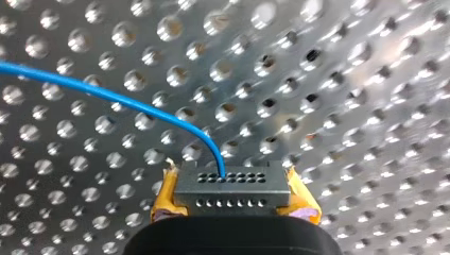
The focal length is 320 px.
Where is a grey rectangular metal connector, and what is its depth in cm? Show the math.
Location: (248, 193)
Edges: (176, 188), (288, 188)
Size in pixels = 288 − 176 = 112 px
Actual size ≈ 4.0 cm
Distance = focal length × actual size / size in pixels = 320 × 4.0 / 112 = 11.4 cm
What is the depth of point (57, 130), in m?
0.161
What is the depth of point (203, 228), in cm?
8.0
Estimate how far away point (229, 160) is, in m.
0.165
